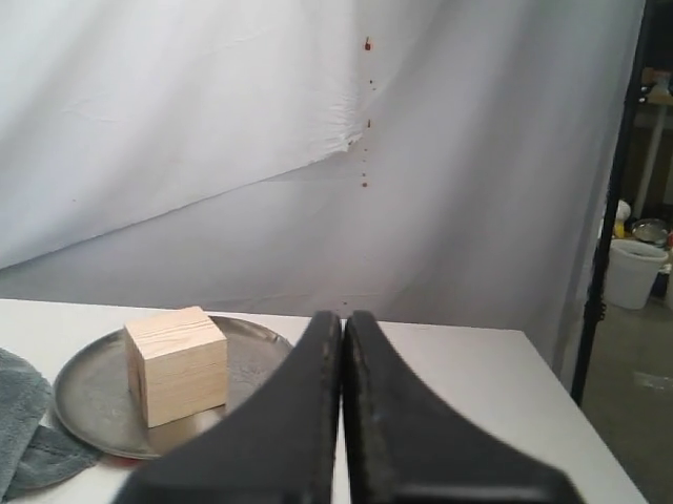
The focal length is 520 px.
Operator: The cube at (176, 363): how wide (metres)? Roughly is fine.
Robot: approximately 0.10m
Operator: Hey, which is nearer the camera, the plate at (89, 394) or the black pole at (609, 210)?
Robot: the plate
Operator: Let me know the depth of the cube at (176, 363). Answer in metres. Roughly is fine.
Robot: approximately 0.51m
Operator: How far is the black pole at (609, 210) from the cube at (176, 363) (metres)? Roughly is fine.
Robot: approximately 0.85m
